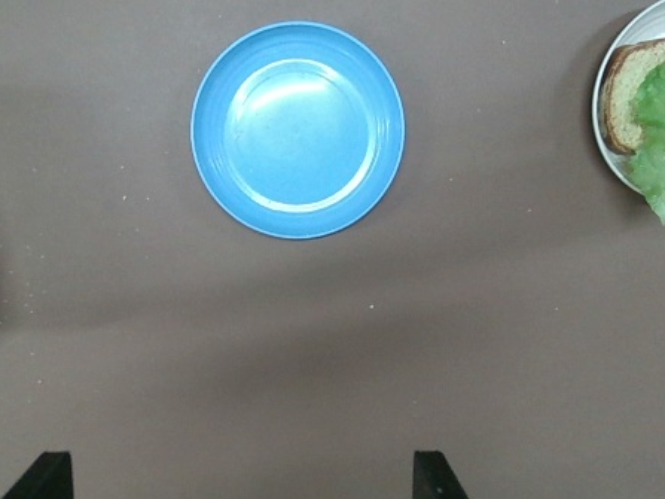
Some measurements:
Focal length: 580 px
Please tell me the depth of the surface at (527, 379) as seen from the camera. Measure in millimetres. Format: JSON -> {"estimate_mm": 630}
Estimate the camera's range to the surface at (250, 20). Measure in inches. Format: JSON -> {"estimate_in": 21.1}
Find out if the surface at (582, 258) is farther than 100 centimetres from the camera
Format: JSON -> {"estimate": false}
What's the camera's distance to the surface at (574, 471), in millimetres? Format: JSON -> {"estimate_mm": 656}
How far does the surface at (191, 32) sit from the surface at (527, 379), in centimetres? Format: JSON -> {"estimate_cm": 49.1}
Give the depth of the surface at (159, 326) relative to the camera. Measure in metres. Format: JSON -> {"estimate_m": 0.580}
